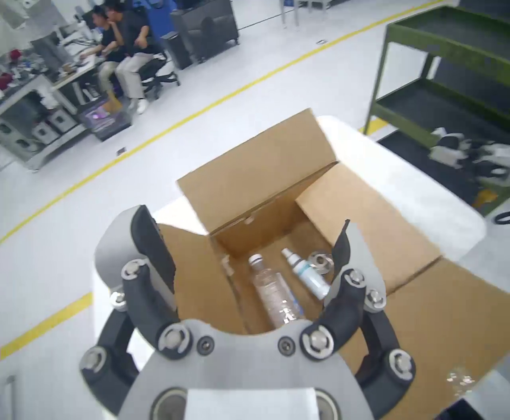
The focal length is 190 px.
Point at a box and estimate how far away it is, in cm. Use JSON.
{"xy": [280, 190], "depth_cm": 38.4}
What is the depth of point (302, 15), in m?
3.044
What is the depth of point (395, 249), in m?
0.282
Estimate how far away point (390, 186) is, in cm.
49.8
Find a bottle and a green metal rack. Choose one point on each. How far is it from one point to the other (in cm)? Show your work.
Bottle: pixel (282, 306), depth ≈ 37.4 cm
Green metal rack: pixel (408, 111), depth ≈ 84.2 cm
Gap in the image plane ≈ 94.9 cm
Depth gap = 84.2 - 37.4 = 46.8 cm
Distance = √(gap in the image plane² + depth gap²) = √(94.9² + 46.8²) = 105.8 cm
